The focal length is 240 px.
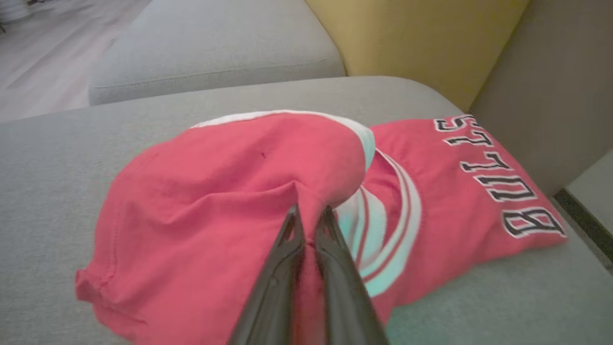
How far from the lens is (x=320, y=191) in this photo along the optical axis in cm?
9.7

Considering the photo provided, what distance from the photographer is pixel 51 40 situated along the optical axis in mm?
1582

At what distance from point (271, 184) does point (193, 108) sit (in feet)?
0.821

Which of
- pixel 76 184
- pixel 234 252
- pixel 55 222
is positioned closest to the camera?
pixel 234 252

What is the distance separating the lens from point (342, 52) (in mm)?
552

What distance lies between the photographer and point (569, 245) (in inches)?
7.50

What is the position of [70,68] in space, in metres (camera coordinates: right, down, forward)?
(-1.345, -0.701, 1.263)

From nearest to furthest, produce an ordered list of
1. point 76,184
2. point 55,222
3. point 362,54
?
point 55,222 < point 76,184 < point 362,54

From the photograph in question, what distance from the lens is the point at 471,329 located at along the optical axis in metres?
0.153

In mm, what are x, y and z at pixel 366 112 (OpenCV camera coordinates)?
(76, -101, 300)

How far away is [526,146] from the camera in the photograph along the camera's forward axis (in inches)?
20.21

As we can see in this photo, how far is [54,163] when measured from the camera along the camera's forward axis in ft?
0.761

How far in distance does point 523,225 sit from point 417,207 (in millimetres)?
91

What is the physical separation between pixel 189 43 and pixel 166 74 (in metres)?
0.096

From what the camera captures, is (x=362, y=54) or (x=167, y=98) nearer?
(x=167, y=98)

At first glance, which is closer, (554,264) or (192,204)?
(192,204)

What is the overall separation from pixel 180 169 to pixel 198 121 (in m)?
0.168

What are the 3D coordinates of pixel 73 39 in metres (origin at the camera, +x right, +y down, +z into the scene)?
(-1.654, -1.080, 1.565)

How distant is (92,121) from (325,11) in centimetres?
61.6

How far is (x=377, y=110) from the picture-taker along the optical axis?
306 millimetres

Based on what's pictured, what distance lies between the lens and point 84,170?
0.224 metres

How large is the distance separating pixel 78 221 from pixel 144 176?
11.3 centimetres

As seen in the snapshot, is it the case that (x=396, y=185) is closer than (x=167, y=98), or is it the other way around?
(x=396, y=185)
